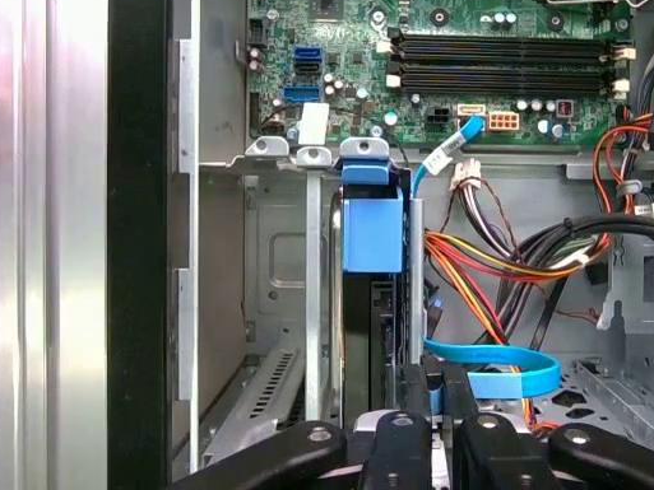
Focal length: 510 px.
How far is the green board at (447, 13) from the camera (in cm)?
32.6
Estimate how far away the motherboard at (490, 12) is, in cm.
32.5
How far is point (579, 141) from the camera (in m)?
0.325
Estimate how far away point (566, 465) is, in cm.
10.0
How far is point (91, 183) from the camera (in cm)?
33.0
